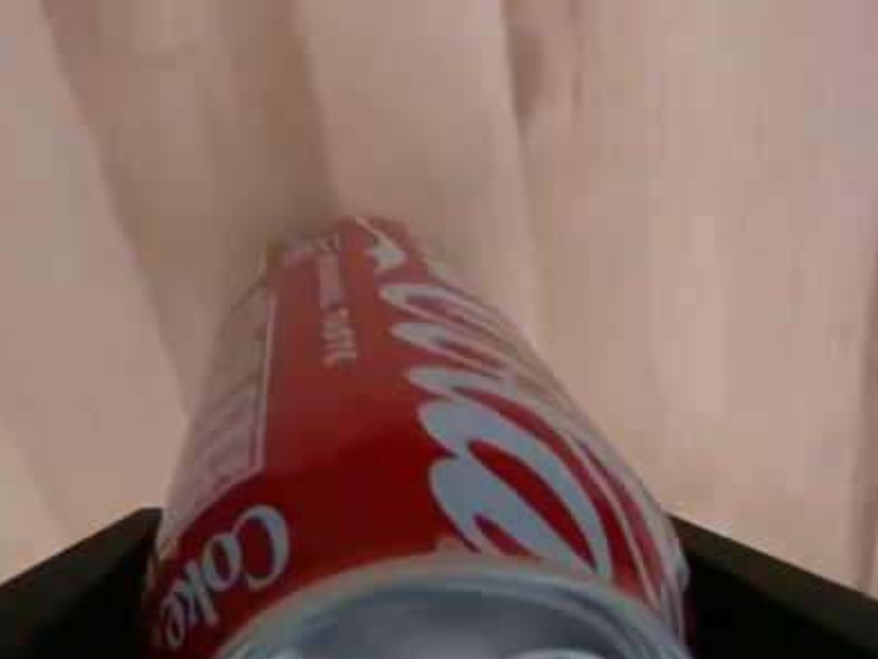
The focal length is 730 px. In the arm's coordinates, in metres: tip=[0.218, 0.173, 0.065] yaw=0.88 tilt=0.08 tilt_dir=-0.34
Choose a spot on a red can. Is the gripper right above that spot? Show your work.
Red can: at (419, 606)
Where the gripper would land: (405, 531)
Gap right in the picture ≈ -0.003 m
Gap up in the picture ≈ 0.018 m, ignoring height (the point only appears below the landing spot because of the viewpoint)
Picture right, in the arm's axes = (cos(yaw), sin(yaw)) = (cos(0.88), sin(0.88)) = (0.637, 0.771)
Picture up, in the arm's axes = (-sin(yaw), cos(yaw)) = (-0.771, 0.637)
Move = gap right × picture right + gap up × picture up = -0.003 × (0.637, 0.771) + 0.018 × (-0.771, 0.637) = (-0.016, 0.009) m
New position = tip + move = (0.218, 0.173) + (-0.016, 0.009) = (0.202, 0.182) m
Distance to move = √((-0.016)² + 0.009²) = 0.018 m
Lined up (within 0.02 m)? 0.018 < 0.02, so yes
